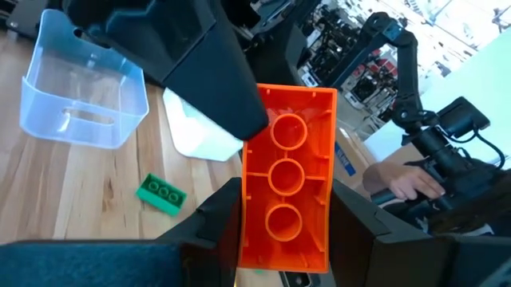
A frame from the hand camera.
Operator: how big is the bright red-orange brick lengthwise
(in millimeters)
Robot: It's 69 millimetres long.
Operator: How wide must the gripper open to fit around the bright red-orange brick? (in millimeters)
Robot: About 32 millimetres, judging by the image.
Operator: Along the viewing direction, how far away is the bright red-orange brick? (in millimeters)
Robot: That's 97 millimetres.
